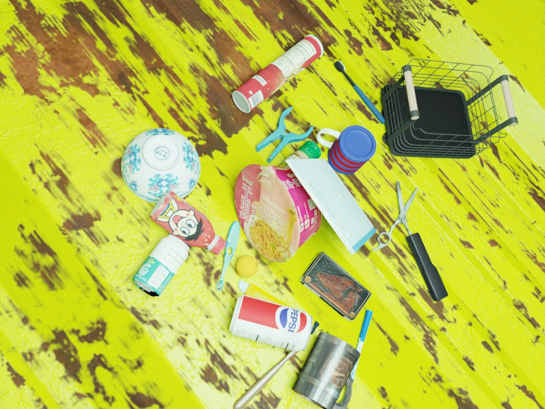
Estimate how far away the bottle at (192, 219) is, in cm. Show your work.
Opposite edges: (158, 203), (222, 250)
Actual span parallel to the image plane ≈ 14.0 cm
Span in pixels = √((222 - 158)² + (250 - 203)²) = 79 px
Focal length ≈ 520 px
Distance = focal length × actual span / span in pixels = 520 × 14.0 / 79 = 92.2 cm
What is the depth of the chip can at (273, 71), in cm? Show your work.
Opposite edges: (236, 105), (320, 40)
Actual span parallel to the image plane ≈ 21.5 cm
Span in pixels = √((320 - 236)² + (105 - 40)²) = 106 px
Distance = focal length × actual span / span in pixels = 520 × 21.5 / 106 = 105.5 cm
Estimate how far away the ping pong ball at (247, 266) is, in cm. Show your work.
Opposite edges: (235, 266), (258, 266)
Actual span parallel to the image plane ≈ 4.1 cm
Span in pixels = 258 - 235 = 23 px
Distance = focal length × actual span / span in pixels = 520 × 4.1 / 23 = 92.7 cm
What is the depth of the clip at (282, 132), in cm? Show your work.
Opposite edges: (292, 109), (256, 146)
Actual span parallel to the image plane ≈ 10.2 cm
Span in pixels = √((292 - 256)² + (146 - 109)²) = 52 px
Distance = focal length × actual span / span in pixels = 520 × 10.2 / 52 = 102.0 cm
